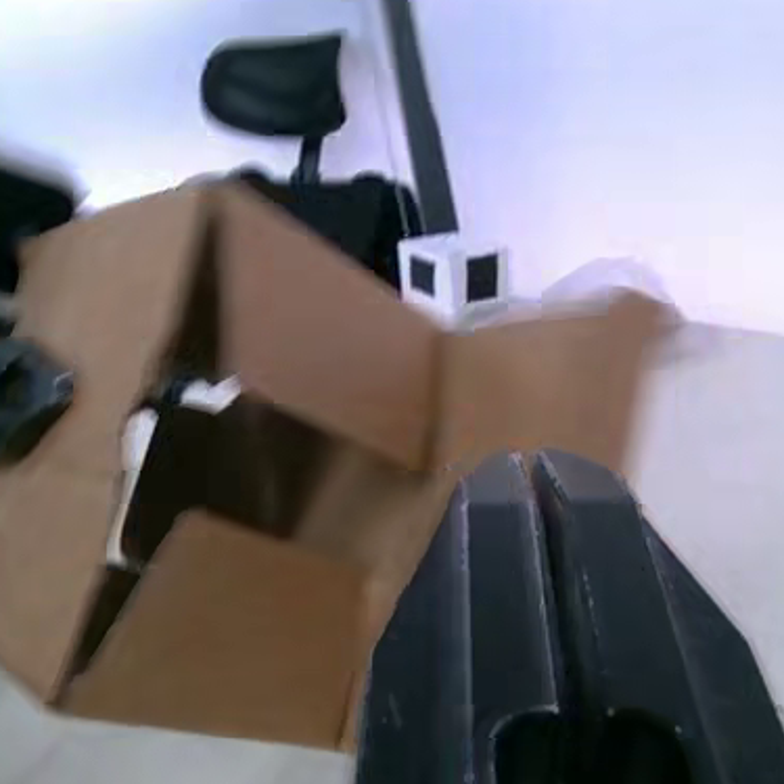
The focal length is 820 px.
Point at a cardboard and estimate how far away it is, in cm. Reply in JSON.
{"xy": [185, 260], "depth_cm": 16.1}
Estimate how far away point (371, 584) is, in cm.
18.0
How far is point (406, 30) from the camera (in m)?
0.96
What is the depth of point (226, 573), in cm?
16.7
